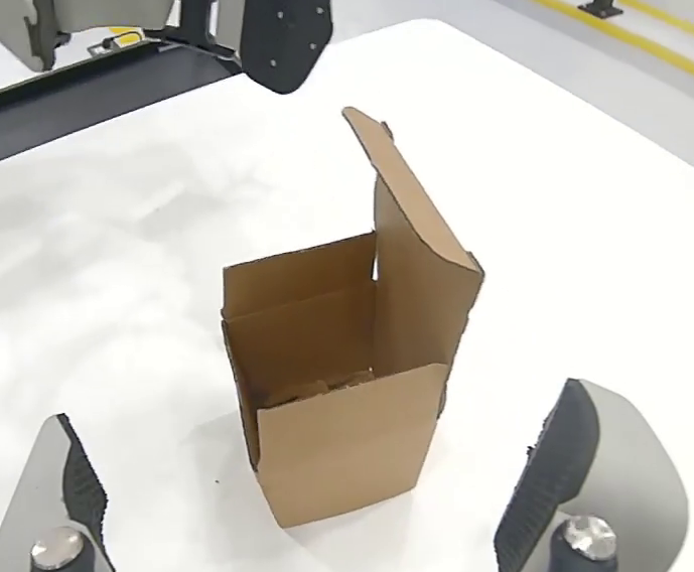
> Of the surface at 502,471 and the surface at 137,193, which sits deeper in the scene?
surface at 137,193
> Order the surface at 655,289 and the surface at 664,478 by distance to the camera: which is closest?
surface at 664,478
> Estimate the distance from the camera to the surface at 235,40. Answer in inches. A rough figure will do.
9
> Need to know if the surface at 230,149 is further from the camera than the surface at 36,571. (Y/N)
Y.
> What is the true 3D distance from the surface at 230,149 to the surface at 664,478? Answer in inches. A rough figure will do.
18
